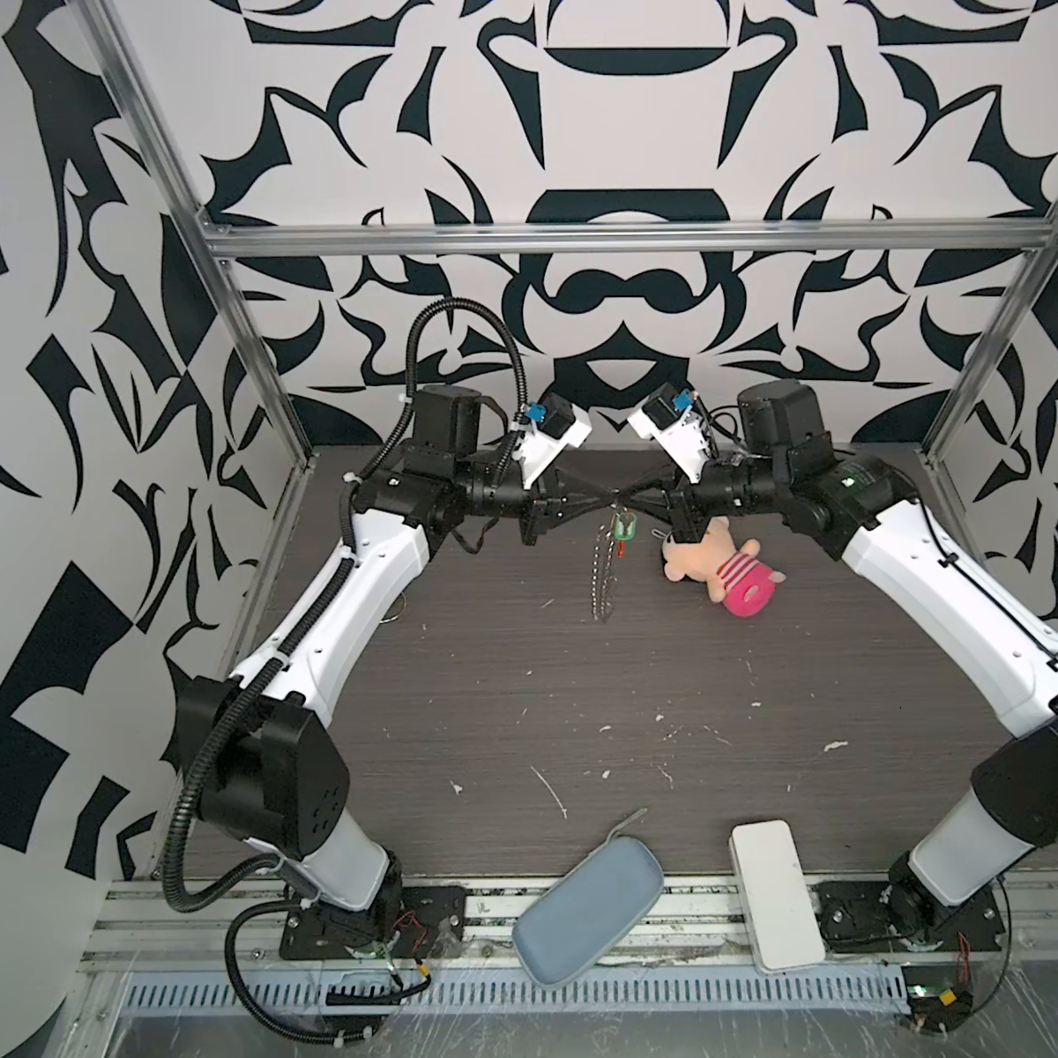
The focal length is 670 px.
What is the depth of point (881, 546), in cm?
52.0
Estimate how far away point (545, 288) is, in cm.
104.4
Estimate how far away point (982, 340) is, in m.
1.111
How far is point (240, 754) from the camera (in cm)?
48.0
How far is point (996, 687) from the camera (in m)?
0.473
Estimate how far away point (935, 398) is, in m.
1.218
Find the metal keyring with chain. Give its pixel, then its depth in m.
(603, 547), 0.791 m
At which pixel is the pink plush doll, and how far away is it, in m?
(735, 578), 0.987 m
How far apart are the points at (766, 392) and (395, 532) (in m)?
0.339
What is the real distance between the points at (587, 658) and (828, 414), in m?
0.651
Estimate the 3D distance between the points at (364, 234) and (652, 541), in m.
0.635
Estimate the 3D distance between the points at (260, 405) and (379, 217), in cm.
41.6
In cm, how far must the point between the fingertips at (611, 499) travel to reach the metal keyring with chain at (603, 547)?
8.1
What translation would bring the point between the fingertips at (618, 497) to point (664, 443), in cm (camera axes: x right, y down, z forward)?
4.0, -4.9, -8.7
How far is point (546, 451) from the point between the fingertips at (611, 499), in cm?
10.9
